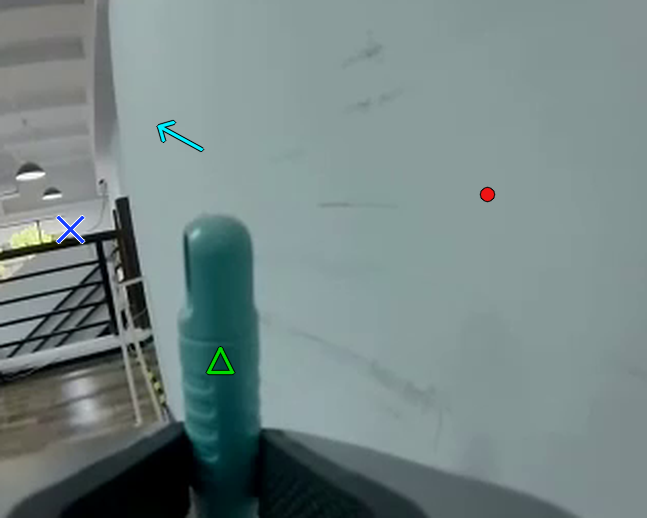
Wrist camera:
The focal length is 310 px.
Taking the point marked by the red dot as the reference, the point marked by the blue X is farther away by 4.10 meters.
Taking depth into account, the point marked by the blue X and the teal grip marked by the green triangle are 6.04 meters apart.
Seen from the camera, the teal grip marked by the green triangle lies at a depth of 0.08 meters.
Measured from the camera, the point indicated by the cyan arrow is 0.56 meters away.
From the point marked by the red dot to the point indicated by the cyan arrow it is 0.64 meters.
